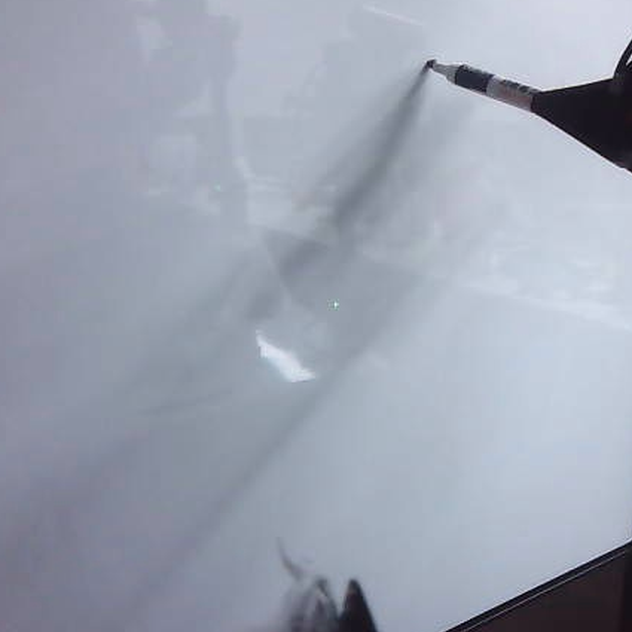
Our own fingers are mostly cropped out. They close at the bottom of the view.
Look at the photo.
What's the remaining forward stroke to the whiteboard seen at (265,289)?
~345 mm

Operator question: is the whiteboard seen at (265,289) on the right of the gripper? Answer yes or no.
No

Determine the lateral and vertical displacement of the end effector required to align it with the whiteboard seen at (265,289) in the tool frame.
84 mm to the left / 112 mm down

